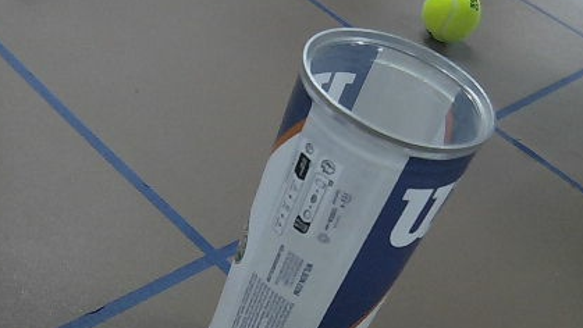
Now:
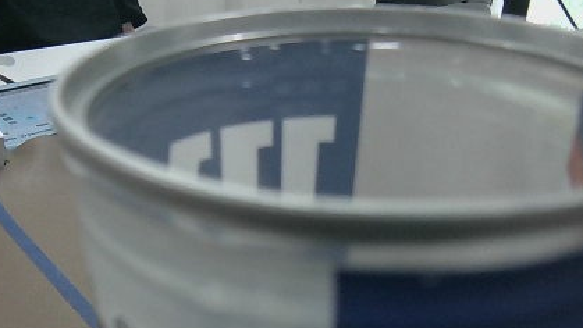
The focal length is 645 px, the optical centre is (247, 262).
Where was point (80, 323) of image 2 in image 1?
[80, 137]
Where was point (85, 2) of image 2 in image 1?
out of view
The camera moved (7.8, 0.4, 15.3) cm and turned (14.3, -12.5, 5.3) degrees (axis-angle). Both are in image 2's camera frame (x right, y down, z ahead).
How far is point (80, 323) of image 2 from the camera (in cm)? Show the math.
In image 1: (80, 137)
Lens distortion: small
With the camera's turn undone = (80, 137) rotated by (-14.3, 12.5, -5.3) degrees = (223, 310)
Parallax in x = 223 - 80 = 143 px
Pixels from centre = 223 - 247 = -24 px
Depth = (focal length * move right - pixels from centre * move ahead) / parallax = (645 * 7.8 - (-24) * 15.3) / 143 = (5031 - (-367.2)) / 143 = 5398.2 / 143 = 37.7 cm
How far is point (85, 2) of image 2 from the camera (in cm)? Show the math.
In image 1: out of view, so can't triangulate
Depth ~ 143.9 cm
